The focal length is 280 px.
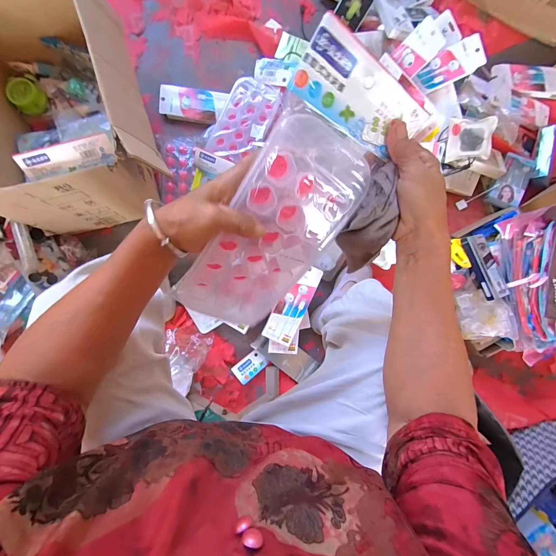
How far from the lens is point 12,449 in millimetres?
181

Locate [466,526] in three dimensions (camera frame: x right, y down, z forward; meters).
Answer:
(0.128, 0.168, 0.188)

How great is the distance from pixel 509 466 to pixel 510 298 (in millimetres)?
399

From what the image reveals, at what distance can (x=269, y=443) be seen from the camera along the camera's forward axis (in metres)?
0.28

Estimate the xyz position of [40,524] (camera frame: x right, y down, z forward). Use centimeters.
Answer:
(-12.8, 13.2, 15.0)

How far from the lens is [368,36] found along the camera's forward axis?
2.198 ft

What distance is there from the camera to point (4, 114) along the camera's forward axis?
0.59m

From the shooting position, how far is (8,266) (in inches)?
24.97

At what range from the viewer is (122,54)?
552 millimetres

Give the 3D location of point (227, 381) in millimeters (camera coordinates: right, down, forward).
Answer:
(-137, 281, 755)

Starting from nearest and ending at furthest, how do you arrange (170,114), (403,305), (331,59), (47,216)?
(331,59)
(403,305)
(47,216)
(170,114)

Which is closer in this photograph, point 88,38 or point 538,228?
point 88,38

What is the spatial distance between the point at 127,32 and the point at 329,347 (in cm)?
93.6

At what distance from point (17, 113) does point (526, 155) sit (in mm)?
1298

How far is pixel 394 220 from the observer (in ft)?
0.95

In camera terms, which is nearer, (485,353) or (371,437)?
(371,437)

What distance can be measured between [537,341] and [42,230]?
120.2 cm

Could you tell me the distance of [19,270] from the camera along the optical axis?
2.067 feet

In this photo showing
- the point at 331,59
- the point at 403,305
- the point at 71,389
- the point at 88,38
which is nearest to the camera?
the point at 331,59

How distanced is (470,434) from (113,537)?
284mm

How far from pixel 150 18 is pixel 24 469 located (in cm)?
101.3

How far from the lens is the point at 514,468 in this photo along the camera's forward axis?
657 millimetres
